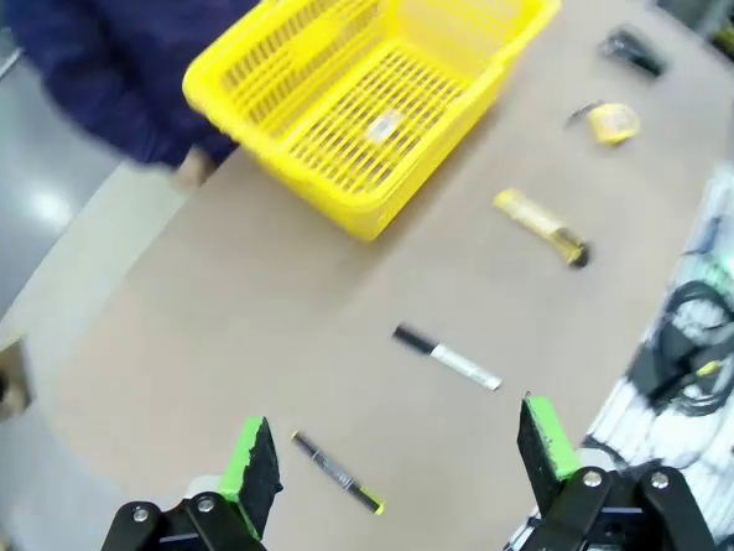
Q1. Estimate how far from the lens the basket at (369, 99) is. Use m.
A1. 0.602

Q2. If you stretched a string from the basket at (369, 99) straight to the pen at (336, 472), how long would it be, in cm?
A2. 49.0

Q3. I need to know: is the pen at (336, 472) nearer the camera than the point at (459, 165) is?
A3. Yes

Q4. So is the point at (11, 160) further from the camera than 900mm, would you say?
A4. Yes

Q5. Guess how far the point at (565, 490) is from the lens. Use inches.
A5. 3.5

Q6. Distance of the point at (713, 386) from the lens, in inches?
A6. 24.3

